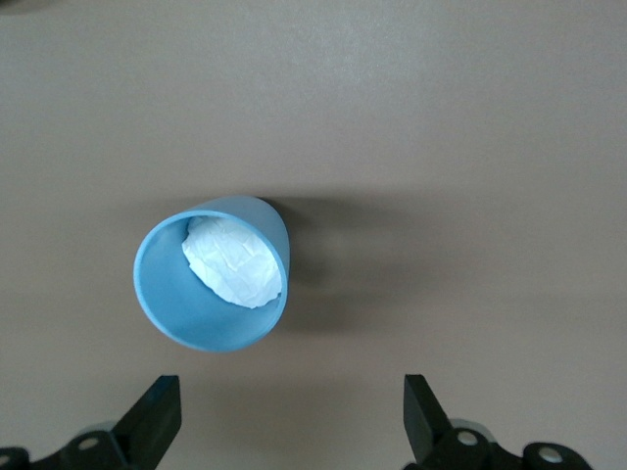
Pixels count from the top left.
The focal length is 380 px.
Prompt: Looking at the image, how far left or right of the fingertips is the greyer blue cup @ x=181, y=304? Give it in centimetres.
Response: 7.0 cm to the left, roughly.

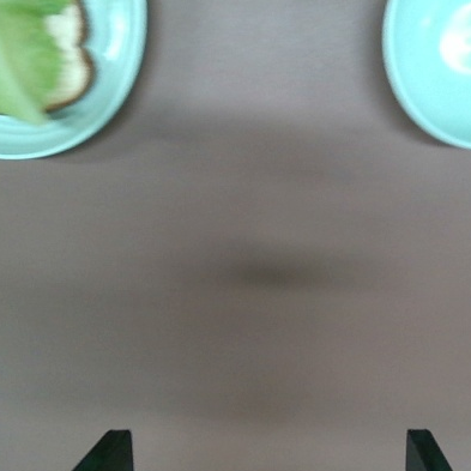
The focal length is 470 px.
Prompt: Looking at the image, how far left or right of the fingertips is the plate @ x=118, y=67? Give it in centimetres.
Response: 11.0 cm to the left, roughly.

